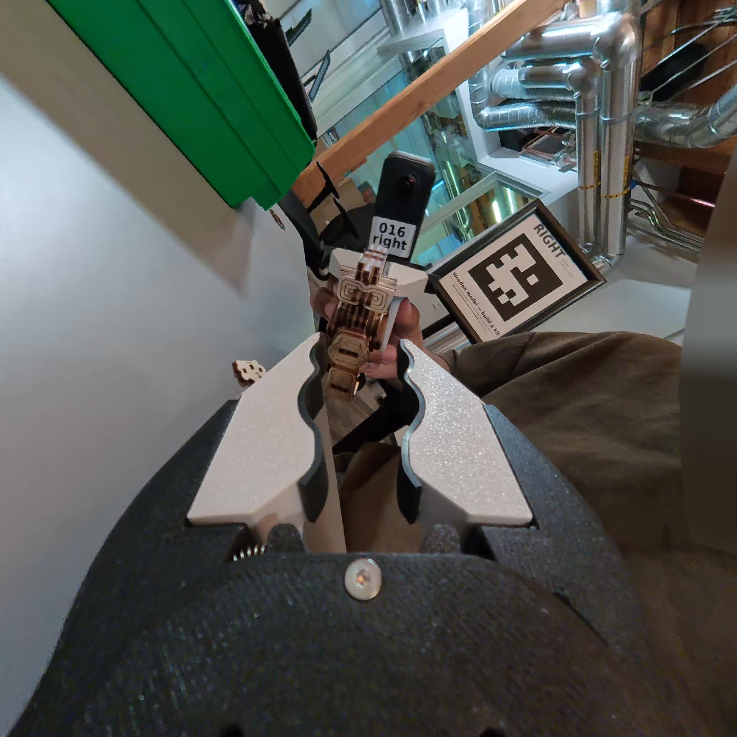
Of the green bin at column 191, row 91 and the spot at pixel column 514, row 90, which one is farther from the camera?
the spot at pixel column 514, row 90
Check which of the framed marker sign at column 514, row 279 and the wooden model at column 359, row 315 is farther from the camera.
the framed marker sign
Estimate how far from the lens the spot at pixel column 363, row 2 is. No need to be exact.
about 4678 mm
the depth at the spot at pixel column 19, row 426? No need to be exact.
about 85 mm
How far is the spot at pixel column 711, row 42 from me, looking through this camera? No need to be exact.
about 2002 mm
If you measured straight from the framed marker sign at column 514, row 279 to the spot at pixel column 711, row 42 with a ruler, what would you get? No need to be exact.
about 2962 mm
